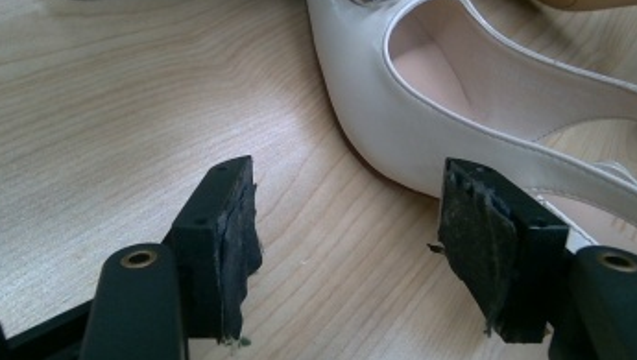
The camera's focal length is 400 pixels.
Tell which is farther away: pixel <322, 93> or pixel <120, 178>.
That's pixel <322, 93>.

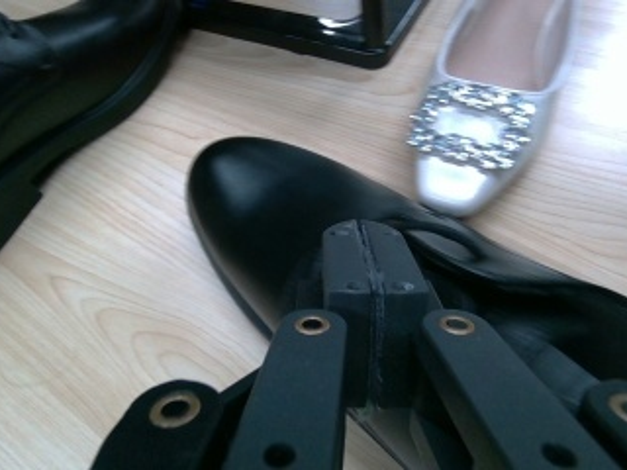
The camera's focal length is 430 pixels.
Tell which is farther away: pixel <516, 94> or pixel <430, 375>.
That's pixel <516, 94>.

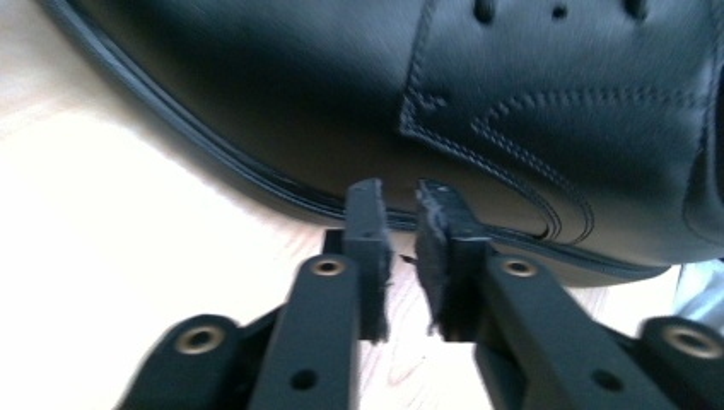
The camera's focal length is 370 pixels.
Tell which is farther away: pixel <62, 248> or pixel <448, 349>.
That's pixel <448, 349>.

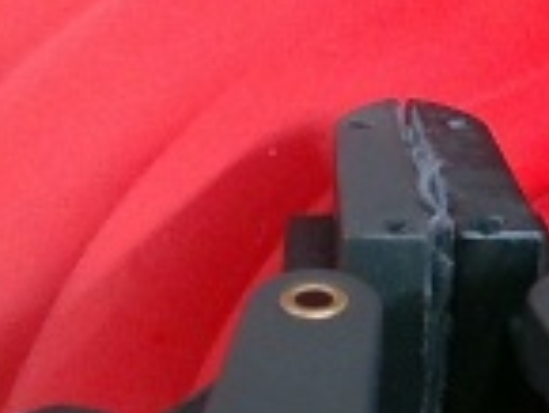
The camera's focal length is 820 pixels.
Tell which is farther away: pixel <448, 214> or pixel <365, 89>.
That's pixel <365, 89>.

